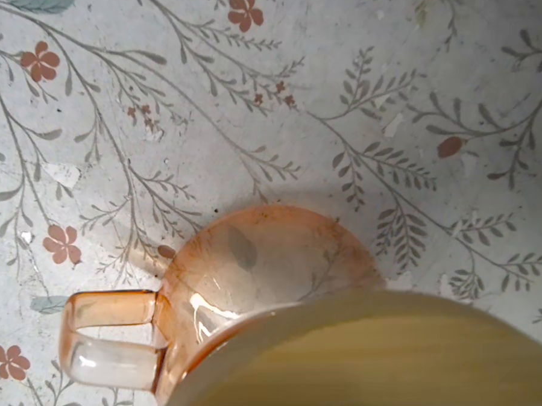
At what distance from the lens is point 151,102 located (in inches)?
6.88

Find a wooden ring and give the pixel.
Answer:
[389, 400]

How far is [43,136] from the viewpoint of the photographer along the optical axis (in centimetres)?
17.0

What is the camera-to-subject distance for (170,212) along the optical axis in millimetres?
180

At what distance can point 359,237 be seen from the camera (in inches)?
7.57

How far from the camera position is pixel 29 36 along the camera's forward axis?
0.166 m

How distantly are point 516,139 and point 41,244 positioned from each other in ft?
0.704

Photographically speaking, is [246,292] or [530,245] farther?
[530,245]

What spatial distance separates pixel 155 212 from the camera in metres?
0.179

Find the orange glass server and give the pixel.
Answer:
[263, 269]

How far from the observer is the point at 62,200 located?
0.173 metres

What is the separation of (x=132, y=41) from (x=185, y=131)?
4.0 cm

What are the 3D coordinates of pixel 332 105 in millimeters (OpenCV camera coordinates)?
(24, -38, 185)

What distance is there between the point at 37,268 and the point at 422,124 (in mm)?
183

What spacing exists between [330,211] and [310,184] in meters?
0.015

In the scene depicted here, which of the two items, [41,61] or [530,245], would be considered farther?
[530,245]

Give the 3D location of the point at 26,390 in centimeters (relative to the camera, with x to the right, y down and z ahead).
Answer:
(-12.2, 8.8, 17.9)

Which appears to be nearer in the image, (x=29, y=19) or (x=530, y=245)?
(x=29, y=19)

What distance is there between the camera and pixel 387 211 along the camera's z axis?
193 millimetres
